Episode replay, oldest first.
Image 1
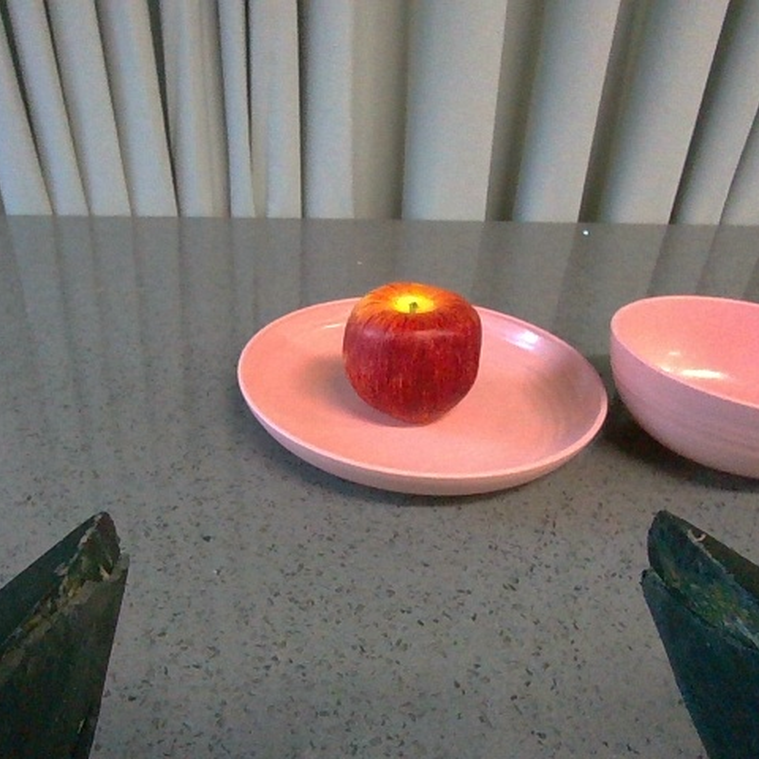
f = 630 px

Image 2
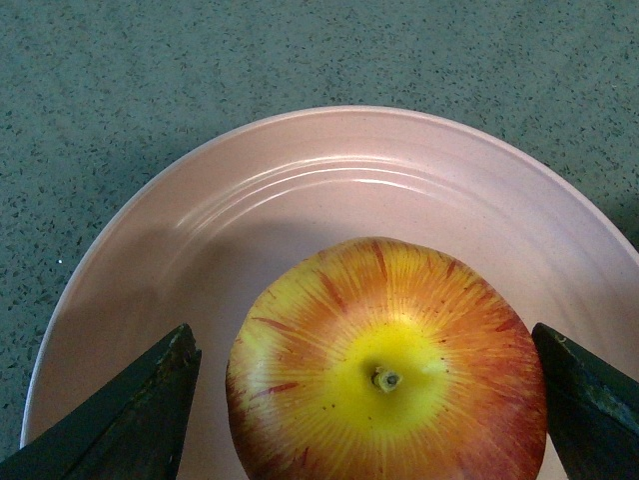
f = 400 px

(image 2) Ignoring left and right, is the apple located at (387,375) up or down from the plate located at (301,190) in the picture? Down
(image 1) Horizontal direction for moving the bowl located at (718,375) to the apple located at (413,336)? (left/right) Left
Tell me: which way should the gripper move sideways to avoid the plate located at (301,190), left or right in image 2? Right
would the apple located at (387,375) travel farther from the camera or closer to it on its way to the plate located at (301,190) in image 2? Farther
